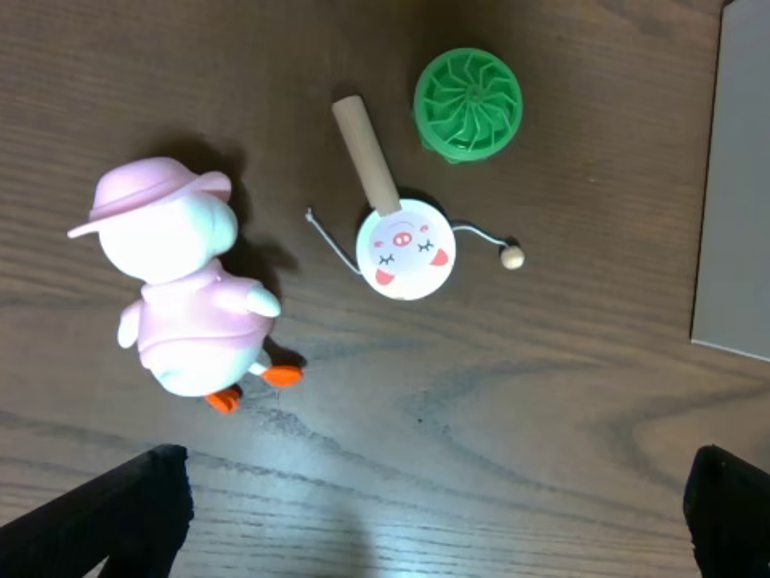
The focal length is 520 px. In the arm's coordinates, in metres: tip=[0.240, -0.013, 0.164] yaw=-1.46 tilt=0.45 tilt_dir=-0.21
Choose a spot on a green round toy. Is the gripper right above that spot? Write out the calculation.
Green round toy: at (467, 105)
Going straight down, the gripper lands at: (375, 343)
Gap right in the picture ≈ 0.040 m
Gap up in the picture ≈ 0.113 m
Picture right, in the arm's axes = (cos(yaw), sin(yaw)) = (cos(-1.46), sin(-1.46)) = (0.111, -0.994)
Picture up, in the arm's axes = (-sin(yaw), cos(yaw)) = (0.994, 0.111)
Move = gap right · picture right + gap up · picture up = 0.040 · (0.111, -0.994) + 0.113 · (0.994, 0.111) = (0.117, -0.027) m
Target = tip + move = (0.240, -0.013) + (0.117, -0.027) = (0.357, -0.040) m
Length of the move = √(0.117² + (-0.027)²) = 0.120 m
Lined up (within 0.02 m)? 0.120 ≥ 0.02, so no
